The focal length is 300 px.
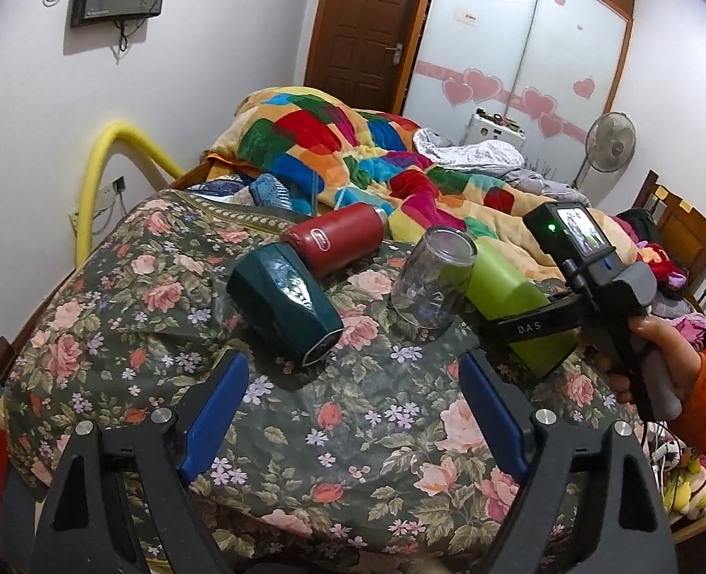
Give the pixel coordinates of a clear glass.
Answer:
(432, 281)

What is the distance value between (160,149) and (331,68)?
1861 mm

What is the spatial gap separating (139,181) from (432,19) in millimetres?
1982

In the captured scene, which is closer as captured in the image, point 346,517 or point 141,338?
point 346,517

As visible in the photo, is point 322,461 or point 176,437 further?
point 322,461

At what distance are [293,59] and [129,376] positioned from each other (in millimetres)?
2778

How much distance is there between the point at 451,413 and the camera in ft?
0.762

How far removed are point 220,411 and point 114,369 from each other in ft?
0.836

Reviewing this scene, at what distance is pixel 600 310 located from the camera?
163 millimetres

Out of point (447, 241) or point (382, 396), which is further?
point (447, 241)

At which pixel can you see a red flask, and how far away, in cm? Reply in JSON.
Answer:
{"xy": [336, 239], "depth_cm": 29.5}

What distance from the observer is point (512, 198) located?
2.337 feet

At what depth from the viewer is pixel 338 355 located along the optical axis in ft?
0.852

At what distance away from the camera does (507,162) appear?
0.835 m

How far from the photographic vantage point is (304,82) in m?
2.286

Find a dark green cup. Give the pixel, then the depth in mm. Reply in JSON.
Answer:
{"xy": [284, 301], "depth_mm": 218}

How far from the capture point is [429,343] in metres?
0.281

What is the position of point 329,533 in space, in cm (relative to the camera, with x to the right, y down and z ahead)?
(-1.6, 16.9, 15.6)

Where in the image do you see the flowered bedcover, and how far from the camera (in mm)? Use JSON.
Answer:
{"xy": [353, 449], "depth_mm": 203}

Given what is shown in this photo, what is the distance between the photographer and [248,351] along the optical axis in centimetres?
24.6

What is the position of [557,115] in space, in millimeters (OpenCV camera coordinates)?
(1454, -1194, 1523)

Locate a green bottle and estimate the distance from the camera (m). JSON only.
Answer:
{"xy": [496, 296], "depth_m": 0.281}
